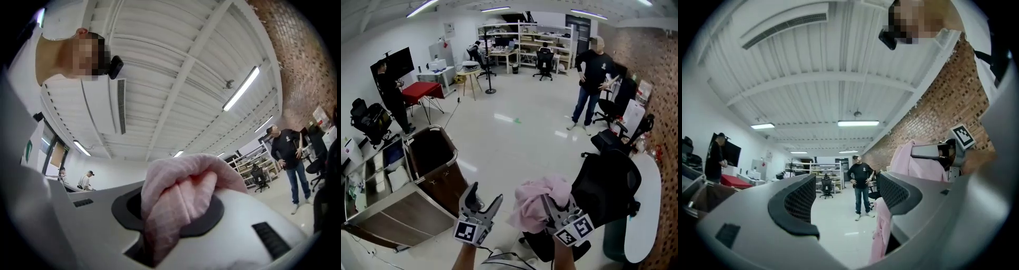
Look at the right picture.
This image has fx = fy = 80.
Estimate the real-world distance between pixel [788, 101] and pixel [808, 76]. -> About 3.5 feet.
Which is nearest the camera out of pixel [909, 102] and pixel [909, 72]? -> Pixel [909, 72].
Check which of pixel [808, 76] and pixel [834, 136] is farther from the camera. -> Pixel [834, 136].
